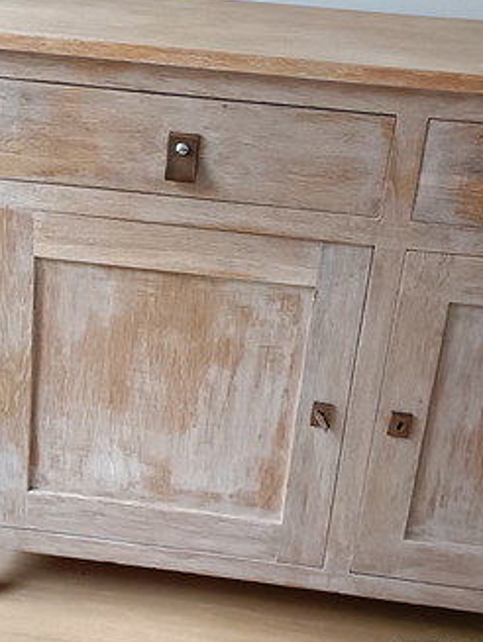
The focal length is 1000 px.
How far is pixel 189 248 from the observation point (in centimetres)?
130

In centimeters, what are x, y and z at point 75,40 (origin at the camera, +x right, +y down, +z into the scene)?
(-20, -34, 117)

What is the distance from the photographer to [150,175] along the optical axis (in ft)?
4.11

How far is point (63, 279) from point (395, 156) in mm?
462

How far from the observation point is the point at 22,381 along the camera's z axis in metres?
1.39

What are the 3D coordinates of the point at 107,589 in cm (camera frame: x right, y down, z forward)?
(-21, 42, 161)

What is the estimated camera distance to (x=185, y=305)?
1339 millimetres

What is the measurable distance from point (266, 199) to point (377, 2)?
0.54 m

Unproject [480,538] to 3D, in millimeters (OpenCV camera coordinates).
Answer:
(334, 305, 1482)

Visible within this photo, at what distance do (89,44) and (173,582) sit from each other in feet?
2.92

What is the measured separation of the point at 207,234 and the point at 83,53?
0.28 m

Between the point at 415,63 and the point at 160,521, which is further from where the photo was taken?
the point at 160,521

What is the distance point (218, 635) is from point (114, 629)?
16 cm

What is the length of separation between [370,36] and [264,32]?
0.48ft

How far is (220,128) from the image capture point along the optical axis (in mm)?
1226

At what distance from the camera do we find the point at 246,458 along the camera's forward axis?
56.6 inches

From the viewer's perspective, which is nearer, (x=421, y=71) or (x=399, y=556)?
(x=421, y=71)

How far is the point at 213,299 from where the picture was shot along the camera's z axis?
1333 mm

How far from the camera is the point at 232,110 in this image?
1.21 meters

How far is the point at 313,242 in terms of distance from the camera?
1.29 meters
